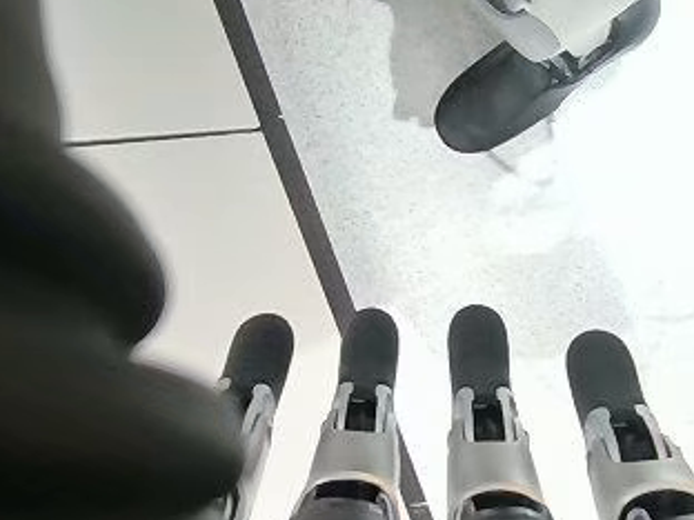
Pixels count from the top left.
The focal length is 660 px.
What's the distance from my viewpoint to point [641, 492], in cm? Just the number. 8.6
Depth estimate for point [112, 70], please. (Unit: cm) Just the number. 38.2
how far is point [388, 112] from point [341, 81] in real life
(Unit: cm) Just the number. 4.5
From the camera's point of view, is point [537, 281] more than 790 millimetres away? No
